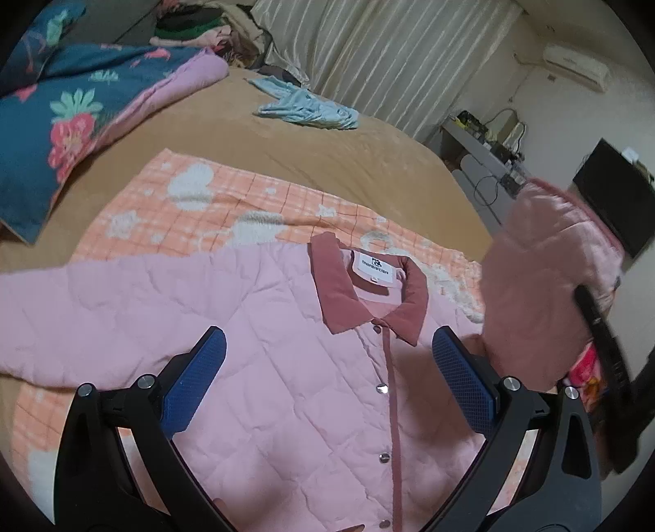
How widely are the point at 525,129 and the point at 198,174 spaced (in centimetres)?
273.5

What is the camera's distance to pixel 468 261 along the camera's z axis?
67.8 centimetres

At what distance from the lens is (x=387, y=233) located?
55.0 cm

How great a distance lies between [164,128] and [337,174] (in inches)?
19.93

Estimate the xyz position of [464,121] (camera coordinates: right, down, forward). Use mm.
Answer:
(1505, -1536, 2167)

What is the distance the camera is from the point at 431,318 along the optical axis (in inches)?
16.85

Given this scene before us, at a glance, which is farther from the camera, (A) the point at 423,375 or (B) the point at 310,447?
(A) the point at 423,375

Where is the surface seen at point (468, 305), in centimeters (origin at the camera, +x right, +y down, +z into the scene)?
(33.3, 10.4, 52.3)

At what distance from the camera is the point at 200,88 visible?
0.737 m

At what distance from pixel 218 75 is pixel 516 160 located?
2.367m

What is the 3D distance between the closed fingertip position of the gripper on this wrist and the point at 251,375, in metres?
0.171

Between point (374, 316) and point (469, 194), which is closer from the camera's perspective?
point (374, 316)

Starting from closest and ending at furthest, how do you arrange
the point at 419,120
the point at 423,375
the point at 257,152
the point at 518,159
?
1. the point at 423,375
2. the point at 257,152
3. the point at 518,159
4. the point at 419,120

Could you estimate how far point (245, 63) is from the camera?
58.77 inches

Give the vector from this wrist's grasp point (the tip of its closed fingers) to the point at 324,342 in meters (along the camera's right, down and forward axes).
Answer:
(-0.003, 0.072, 0.190)

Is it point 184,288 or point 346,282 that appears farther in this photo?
point 346,282

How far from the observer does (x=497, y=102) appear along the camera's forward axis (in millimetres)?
1953

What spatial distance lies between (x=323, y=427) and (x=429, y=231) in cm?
59.4

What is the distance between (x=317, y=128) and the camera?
0.849 meters

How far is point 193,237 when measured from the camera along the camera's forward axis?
1.171 feet

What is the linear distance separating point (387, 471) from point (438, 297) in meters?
0.345

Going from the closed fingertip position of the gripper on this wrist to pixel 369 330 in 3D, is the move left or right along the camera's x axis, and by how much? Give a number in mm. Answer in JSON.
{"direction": "right", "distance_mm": 63}

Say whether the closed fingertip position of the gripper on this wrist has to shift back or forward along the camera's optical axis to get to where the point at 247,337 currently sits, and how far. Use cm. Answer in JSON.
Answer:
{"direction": "forward", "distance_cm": 14.5}

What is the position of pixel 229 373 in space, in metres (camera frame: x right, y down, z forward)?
(-0.105, 0.121, 0.238)

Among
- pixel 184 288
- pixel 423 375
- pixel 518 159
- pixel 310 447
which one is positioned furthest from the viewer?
pixel 518 159

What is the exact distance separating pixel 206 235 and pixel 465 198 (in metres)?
1.206

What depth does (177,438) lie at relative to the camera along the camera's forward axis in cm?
16.5
